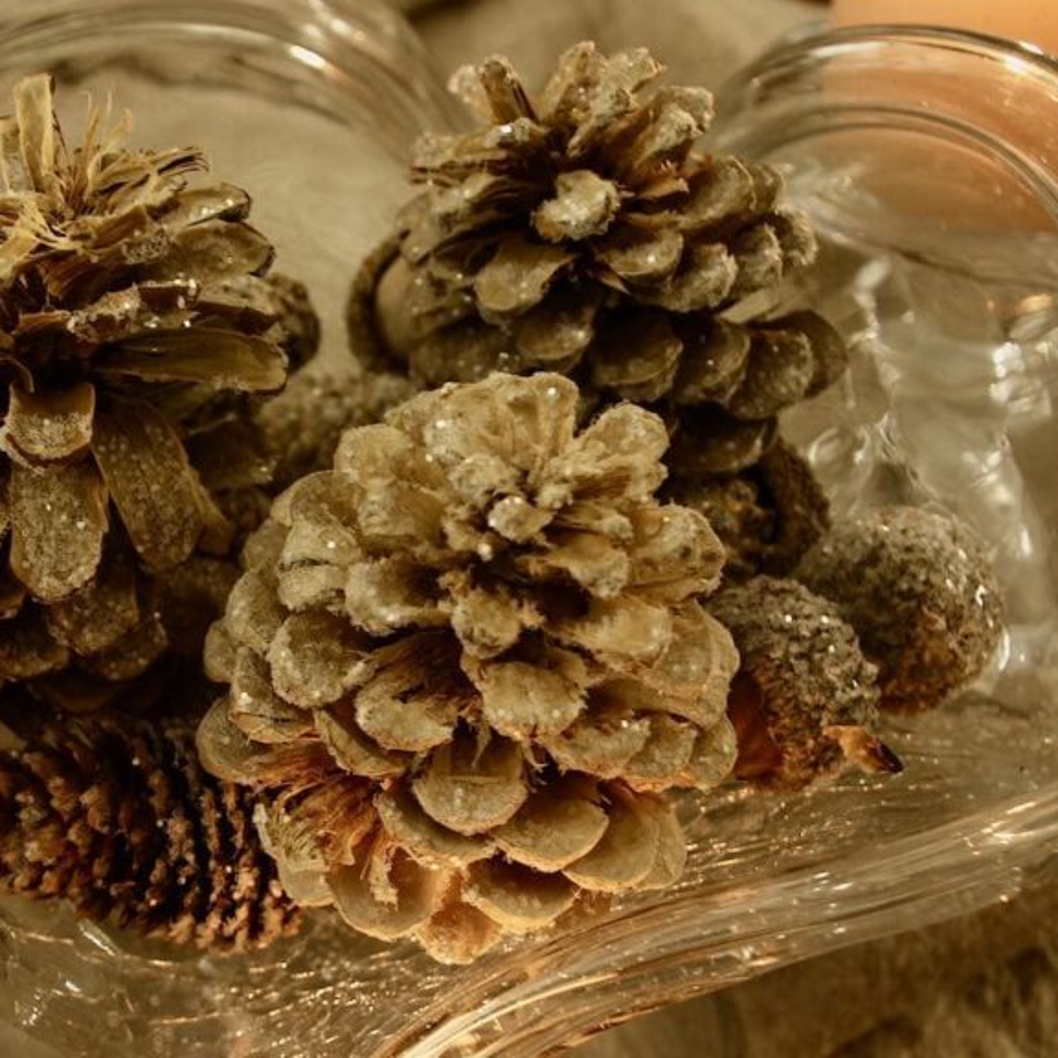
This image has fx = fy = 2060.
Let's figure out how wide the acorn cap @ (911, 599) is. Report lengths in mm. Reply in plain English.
Width-wise, the acorn cap @ (911, 599) comes in at 26 millimeters.
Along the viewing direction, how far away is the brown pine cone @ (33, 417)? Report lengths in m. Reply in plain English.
The brown pine cone @ (33, 417) is at a depth of 0.235 meters.
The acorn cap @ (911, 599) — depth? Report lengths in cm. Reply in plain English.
The range from the camera to the acorn cap @ (911, 599) is 26.2 centimeters.
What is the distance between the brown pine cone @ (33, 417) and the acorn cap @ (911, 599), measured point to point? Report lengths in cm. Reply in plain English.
A straight line from the brown pine cone @ (33, 417) to the acorn cap @ (911, 599) would be 11.5 centimeters long.
